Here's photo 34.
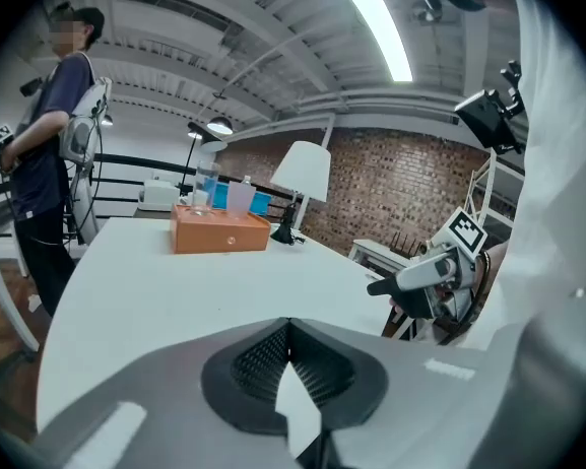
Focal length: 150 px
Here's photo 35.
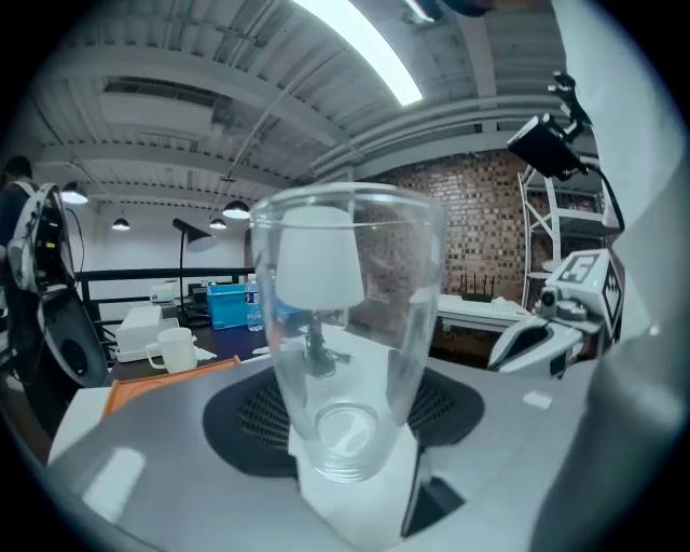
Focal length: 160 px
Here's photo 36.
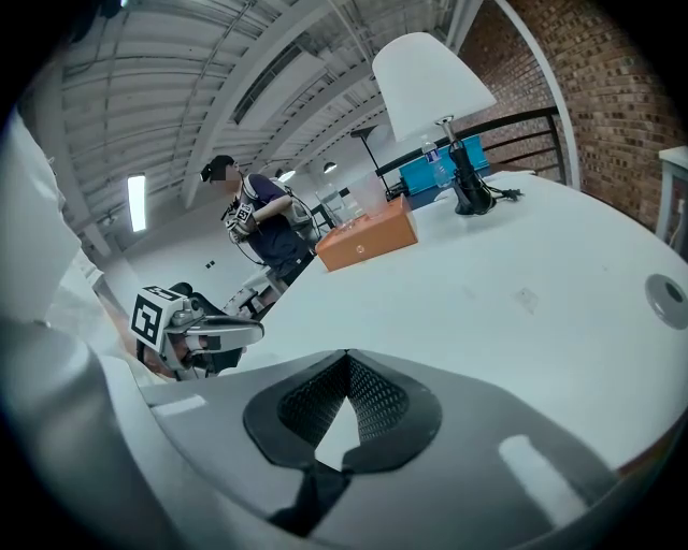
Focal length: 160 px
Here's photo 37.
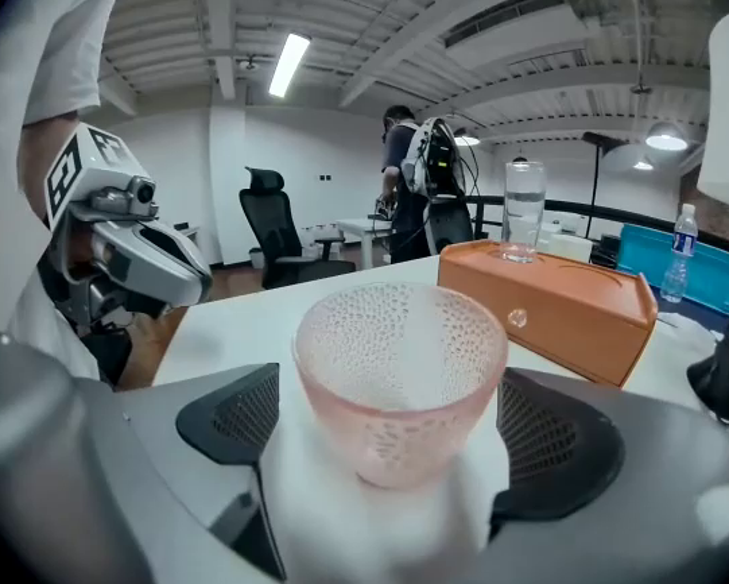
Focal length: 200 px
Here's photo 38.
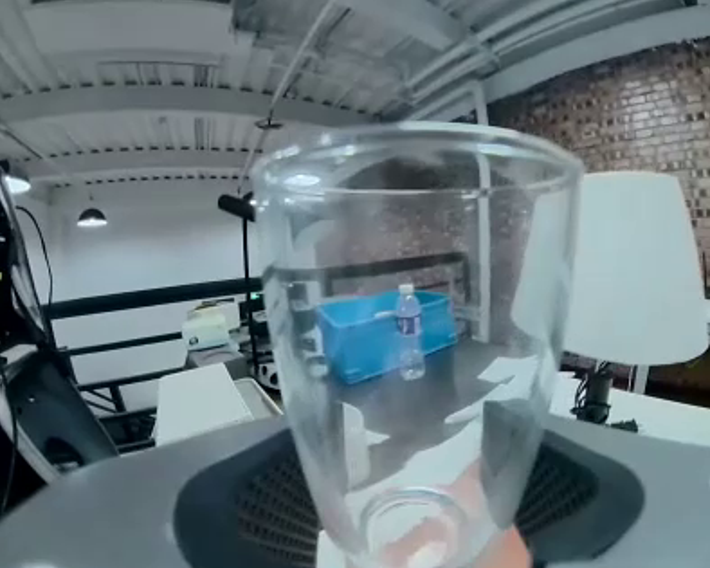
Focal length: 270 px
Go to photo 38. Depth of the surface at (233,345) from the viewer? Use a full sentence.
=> The distance between the lens and the surface at (233,345) is 827 millimetres.
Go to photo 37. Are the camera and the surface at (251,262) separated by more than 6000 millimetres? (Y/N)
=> N
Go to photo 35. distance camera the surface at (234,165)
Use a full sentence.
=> The estimated depth of the surface at (234,165) from the camera is 2043 millimetres.
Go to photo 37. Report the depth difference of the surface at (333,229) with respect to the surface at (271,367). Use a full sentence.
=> The depth gap between the surface at (271,367) and the farther surface at (333,229) is 3662 millimetres.
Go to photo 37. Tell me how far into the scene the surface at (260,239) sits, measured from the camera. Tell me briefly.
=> The surface at (260,239) is at a depth of 1122 millimetres.
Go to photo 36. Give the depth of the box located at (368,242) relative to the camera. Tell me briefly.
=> The box located at (368,242) sits 356 millimetres from the camera.
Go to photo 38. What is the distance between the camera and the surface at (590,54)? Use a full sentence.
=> Measured from the camera, the surface at (590,54) is 1142 millimetres away.
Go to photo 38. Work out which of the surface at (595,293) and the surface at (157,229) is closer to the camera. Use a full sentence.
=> The surface at (595,293) and the surface at (157,229) differ in depth, and the closer of them is the surface at (595,293).
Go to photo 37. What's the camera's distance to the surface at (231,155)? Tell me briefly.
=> The surface at (231,155) sits 2501 millimetres from the camera.
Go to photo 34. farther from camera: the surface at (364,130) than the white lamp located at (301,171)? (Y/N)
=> Y
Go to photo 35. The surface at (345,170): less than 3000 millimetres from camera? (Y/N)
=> Y
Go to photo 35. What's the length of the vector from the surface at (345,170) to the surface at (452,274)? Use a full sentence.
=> The surface at (452,274) lies at a distance from the surface at (345,170) of about 2186 millimetres.
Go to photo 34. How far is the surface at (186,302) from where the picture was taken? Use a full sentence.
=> The z-distance from the camera to the surface at (186,302) is 172 millimetres.
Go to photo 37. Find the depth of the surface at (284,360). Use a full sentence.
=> The estimated depth of the surface at (284,360) from the camera is 196 millimetres.
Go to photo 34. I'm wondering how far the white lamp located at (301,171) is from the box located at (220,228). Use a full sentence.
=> As the crow flies, the box located at (220,228) to the white lamp located at (301,171) is 301 millimetres.
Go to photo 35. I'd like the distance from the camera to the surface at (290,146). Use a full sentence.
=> The camera is separated from the surface at (290,146) by 2199 millimetres.
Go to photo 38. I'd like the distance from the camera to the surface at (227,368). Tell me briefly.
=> The surface at (227,368) is at a depth of 690 millimetres.
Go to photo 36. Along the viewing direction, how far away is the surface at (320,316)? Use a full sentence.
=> Relative to the camera, the surface at (320,316) sits at a depth of 291 millimetres.
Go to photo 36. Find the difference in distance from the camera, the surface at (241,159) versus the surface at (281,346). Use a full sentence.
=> The distance from the camera to the surface at (241,159) exceeds that to the surface at (281,346) by 2724 millimetres.
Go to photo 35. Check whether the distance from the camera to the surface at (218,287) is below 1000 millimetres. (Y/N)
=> Y
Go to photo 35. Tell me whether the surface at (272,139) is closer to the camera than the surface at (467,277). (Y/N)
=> N
